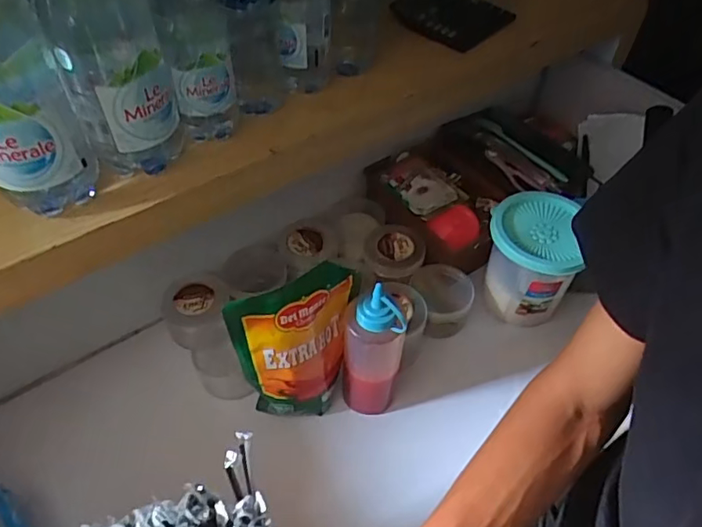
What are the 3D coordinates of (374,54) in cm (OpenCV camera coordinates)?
(2.9, -25.0, 65.2)

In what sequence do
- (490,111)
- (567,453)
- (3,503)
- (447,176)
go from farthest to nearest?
(490,111), (447,176), (3,503), (567,453)

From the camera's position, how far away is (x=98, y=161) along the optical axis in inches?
20.01

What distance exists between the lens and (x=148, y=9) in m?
0.455

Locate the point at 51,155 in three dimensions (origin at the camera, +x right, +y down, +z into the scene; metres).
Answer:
(-0.244, -0.088, 0.445)

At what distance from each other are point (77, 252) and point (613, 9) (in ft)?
2.675

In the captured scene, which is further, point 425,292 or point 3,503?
point 425,292

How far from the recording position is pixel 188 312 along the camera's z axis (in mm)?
721

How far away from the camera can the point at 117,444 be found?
26.10 inches

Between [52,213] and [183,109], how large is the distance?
0.501 feet

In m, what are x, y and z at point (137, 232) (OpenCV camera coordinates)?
(-0.205, -0.030, 0.524)

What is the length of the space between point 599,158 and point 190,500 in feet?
2.612

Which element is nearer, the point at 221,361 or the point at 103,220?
the point at 103,220

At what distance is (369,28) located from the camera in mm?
615

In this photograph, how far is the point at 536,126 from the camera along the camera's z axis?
109.2 centimetres

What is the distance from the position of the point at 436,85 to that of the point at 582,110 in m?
0.554

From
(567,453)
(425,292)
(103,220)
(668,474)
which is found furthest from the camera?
(425,292)

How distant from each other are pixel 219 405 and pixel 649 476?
1.657ft

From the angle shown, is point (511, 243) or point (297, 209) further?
point (297, 209)

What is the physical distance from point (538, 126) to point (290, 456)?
807mm

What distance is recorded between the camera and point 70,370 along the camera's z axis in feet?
2.292

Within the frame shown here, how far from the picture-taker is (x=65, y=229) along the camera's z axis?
0.486 meters

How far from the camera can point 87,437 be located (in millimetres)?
652
